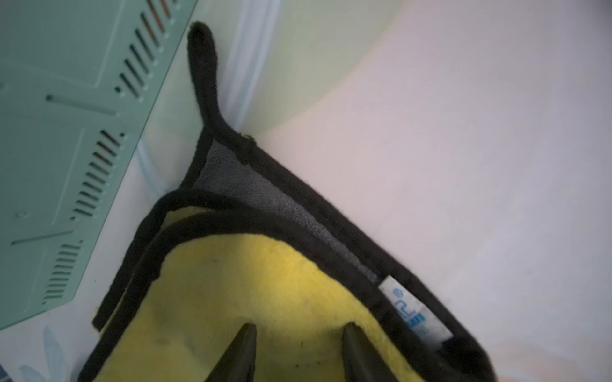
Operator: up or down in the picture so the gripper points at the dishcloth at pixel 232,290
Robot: It has to go up to point at the dishcloth at pixel 232,290.
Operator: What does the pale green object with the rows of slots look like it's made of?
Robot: It looks like it's made of plastic.
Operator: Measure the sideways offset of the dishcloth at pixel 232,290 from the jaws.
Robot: 3.1 cm to the left, approximately.
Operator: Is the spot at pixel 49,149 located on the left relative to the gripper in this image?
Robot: yes
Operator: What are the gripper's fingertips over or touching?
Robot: The yellow side of a cloth
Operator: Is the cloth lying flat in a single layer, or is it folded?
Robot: Folded over
